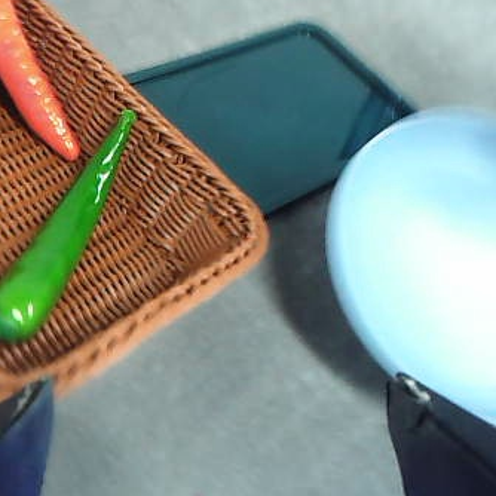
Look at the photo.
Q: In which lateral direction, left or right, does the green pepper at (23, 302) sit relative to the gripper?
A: left
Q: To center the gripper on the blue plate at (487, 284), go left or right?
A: right
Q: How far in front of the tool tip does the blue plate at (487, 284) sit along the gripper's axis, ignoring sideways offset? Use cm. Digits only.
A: 29.9
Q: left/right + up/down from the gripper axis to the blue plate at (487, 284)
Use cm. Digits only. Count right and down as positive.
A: [17.4, 9.8]
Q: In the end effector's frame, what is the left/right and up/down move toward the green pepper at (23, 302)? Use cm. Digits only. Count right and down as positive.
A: [-10.2, 6.8]
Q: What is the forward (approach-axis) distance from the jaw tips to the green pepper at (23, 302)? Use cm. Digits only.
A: 20.0
